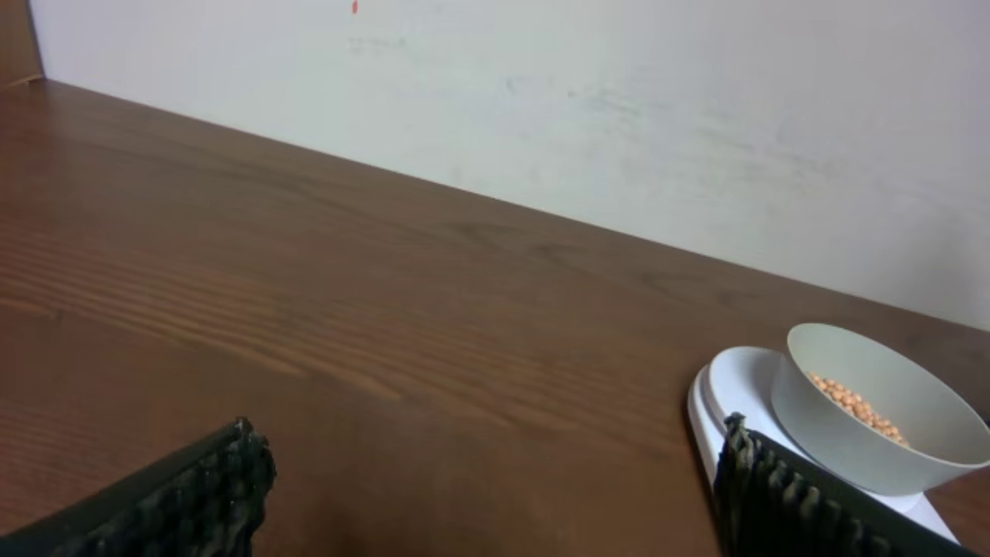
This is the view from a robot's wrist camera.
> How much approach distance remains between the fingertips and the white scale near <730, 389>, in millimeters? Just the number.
200
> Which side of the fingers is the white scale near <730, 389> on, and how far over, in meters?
right 0.156
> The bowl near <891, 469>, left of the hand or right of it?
right
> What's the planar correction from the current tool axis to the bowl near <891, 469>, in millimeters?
right 211; down 136
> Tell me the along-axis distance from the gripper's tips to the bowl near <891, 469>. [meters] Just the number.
0.124
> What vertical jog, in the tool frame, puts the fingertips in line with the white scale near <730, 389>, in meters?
down 0.142
